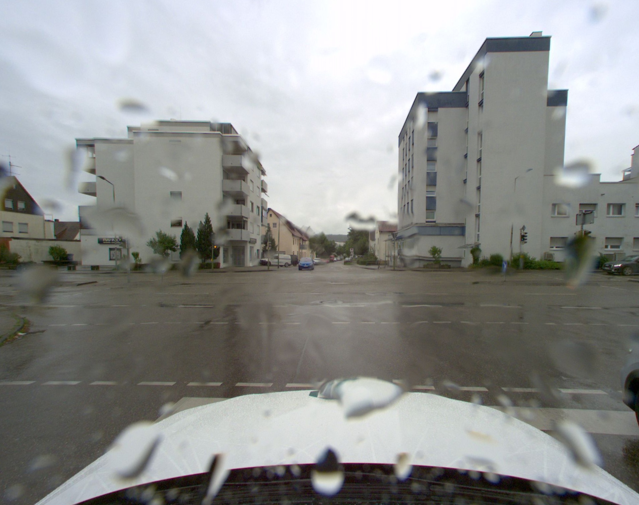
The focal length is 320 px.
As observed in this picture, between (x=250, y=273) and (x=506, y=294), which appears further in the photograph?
(x=250, y=273)

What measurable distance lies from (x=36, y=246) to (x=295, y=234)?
4179cm

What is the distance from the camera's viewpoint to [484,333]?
23.2ft

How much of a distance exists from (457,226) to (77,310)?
34.8 meters

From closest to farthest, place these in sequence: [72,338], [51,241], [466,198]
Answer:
[72,338] < [466,198] < [51,241]

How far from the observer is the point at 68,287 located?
20.4 meters

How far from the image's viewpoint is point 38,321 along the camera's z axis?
10.5 metres

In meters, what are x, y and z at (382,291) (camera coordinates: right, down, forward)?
(3.23, 1.97, 16.12)

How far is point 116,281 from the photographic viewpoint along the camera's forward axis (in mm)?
23314

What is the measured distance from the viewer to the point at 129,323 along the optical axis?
9.63 m

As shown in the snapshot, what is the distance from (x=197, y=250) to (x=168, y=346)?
3131 centimetres

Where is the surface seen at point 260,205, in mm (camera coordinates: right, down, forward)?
(-8664, -6895, 48723)

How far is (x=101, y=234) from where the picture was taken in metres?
36.2

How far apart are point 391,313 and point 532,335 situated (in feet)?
13.6

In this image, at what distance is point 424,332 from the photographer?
7444 millimetres

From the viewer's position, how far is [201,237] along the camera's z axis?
34187 millimetres

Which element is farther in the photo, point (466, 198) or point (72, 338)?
point (466, 198)

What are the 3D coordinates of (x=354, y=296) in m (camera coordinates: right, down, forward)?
(1.66, 2.03, 14.77)

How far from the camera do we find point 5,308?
13.6 meters

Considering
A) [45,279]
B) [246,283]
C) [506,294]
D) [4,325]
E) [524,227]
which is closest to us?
[4,325]

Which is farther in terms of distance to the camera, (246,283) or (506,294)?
(246,283)

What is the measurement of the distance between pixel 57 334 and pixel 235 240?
32.5m

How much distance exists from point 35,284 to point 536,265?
38.2m
